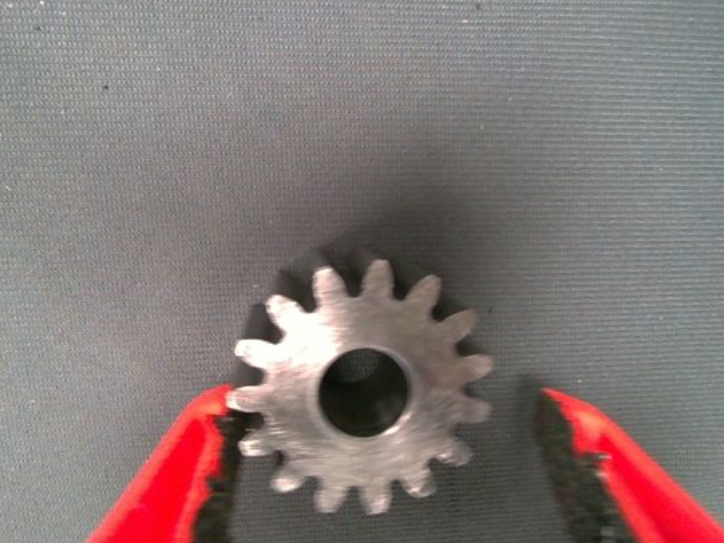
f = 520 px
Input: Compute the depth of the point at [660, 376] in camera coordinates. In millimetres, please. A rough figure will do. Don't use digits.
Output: one hundred fourteen millimetres
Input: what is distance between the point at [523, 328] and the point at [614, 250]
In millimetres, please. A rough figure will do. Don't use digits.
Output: twenty-five millimetres
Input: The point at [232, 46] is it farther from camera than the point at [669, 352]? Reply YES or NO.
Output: NO
